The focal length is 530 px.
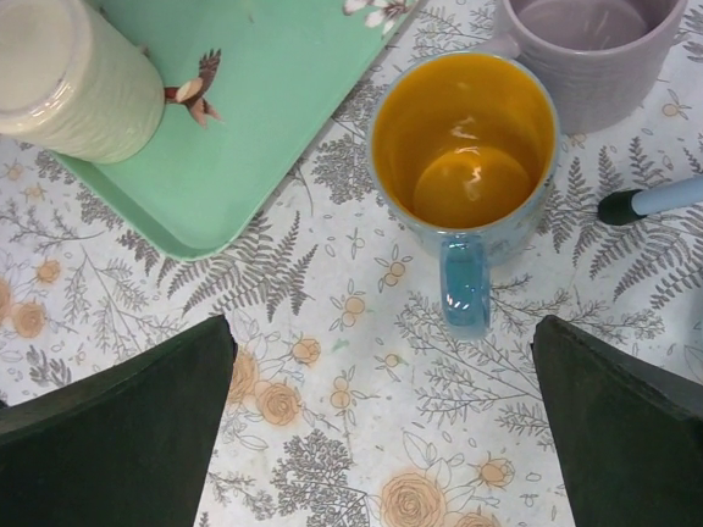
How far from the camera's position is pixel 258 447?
13.85 inches

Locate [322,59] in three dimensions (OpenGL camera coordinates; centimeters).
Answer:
(-2.0, 14.6, -37.8)

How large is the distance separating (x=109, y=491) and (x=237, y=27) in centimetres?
38.4

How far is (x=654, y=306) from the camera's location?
29.7cm

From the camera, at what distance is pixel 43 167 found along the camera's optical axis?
0.44 meters

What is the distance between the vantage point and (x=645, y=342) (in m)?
0.30

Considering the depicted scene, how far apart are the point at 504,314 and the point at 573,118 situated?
0.12 m

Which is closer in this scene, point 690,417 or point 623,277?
point 690,417

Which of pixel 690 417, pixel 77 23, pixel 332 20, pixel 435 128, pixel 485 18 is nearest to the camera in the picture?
pixel 690 417

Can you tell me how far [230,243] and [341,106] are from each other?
0.12 meters

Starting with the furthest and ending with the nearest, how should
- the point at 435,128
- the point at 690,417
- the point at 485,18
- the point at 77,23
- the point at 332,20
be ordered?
the point at 332,20, the point at 485,18, the point at 77,23, the point at 435,128, the point at 690,417

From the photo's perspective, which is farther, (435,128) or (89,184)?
(89,184)

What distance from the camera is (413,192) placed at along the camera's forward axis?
334 mm

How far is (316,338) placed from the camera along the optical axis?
35.2 centimetres

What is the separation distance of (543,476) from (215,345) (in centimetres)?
24.3

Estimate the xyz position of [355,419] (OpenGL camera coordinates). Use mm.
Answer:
(3, -99, -337)

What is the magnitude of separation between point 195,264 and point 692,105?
0.34m

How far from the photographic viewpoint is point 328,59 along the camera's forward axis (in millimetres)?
376

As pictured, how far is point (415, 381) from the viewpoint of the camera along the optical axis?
330mm

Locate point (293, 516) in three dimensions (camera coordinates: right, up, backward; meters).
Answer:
(-0.036, -0.162, -0.338)

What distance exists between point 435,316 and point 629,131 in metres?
0.17

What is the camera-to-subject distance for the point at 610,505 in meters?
0.10

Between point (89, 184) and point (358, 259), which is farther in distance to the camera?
point (89, 184)
